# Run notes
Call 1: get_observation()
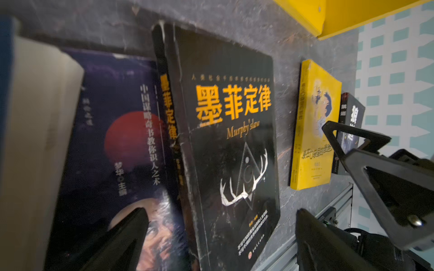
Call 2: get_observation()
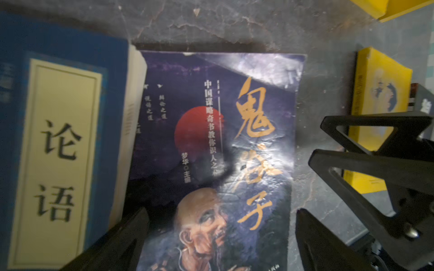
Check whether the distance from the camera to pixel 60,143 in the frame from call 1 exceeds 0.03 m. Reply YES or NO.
YES
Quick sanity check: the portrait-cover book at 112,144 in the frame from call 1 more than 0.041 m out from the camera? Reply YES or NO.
YES
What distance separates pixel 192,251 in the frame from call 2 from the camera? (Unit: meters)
0.118
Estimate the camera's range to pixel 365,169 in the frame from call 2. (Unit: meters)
0.103
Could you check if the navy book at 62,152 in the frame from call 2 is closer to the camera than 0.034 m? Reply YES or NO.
NO
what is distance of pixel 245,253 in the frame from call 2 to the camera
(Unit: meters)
0.139
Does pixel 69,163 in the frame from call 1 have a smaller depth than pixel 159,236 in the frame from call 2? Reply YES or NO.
YES
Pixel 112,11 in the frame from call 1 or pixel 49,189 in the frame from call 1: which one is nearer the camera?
pixel 49,189 in the frame from call 1
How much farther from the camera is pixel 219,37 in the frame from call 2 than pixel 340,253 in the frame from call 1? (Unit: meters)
0.071
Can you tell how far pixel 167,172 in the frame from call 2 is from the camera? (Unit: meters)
0.106
